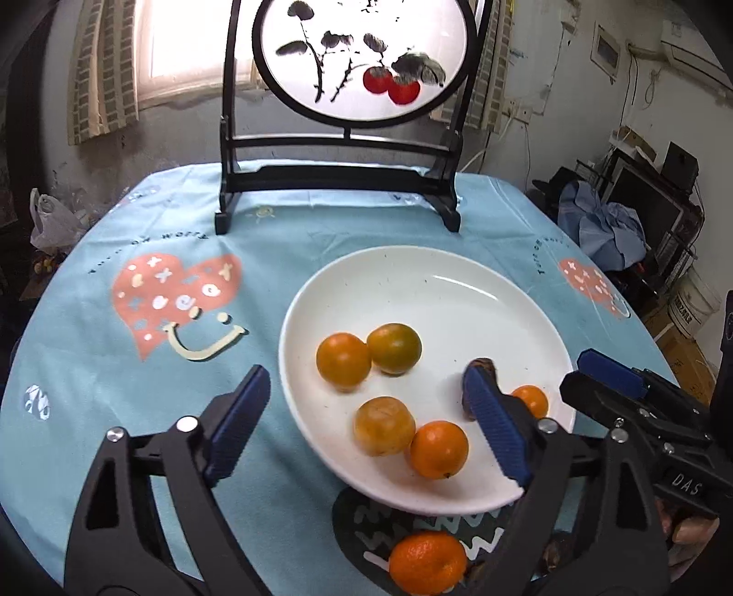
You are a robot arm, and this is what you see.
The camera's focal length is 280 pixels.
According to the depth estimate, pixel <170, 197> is 38.0 centimeters from the camera.
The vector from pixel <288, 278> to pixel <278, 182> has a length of 18.3 centimeters.
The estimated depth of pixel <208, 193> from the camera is 40.3 centimeters.
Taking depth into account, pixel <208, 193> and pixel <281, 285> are 27.8 centimeters apart.
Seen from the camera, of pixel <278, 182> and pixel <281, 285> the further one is pixel <278, 182>.
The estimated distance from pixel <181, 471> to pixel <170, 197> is 48.8 centimeters.
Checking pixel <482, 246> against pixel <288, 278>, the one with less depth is pixel <288, 278>.
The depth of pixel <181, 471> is 4.8 centimeters.
